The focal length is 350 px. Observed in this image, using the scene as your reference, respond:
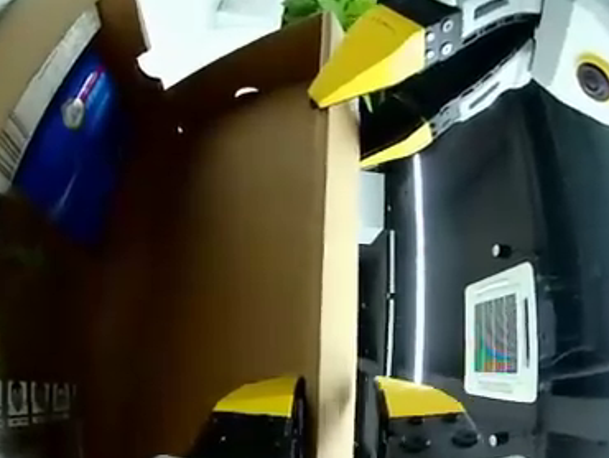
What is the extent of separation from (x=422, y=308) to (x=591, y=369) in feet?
7.86

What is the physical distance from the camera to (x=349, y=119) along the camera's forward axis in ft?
0.47

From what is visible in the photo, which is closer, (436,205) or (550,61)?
(550,61)

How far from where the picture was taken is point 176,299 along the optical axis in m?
0.17

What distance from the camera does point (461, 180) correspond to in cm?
326.0

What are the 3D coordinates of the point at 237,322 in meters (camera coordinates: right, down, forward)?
(-0.030, 0.042, 0.151)

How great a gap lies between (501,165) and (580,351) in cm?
172.7

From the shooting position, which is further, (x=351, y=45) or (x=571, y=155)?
(x=571, y=155)

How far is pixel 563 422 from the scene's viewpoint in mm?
1461

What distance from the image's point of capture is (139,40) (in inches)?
6.82

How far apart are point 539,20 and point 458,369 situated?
328.6 centimetres

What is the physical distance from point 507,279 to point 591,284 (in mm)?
762

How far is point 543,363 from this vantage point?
70.84 inches

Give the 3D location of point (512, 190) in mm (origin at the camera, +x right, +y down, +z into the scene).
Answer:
(1700, -314, 2468)

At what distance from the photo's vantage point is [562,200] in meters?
1.90

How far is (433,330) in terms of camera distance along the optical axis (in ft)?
11.19

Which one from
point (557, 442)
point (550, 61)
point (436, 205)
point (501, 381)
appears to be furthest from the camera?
point (436, 205)

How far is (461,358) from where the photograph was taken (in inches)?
109.50

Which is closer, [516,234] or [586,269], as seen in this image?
[586,269]

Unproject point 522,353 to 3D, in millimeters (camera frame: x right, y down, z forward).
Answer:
(1484, 870, 1936)

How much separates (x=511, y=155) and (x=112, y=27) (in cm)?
302.8

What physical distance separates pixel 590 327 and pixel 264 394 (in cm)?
227.4

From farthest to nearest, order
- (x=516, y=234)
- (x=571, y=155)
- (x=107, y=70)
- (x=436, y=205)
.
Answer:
1. (x=436, y=205)
2. (x=516, y=234)
3. (x=571, y=155)
4. (x=107, y=70)
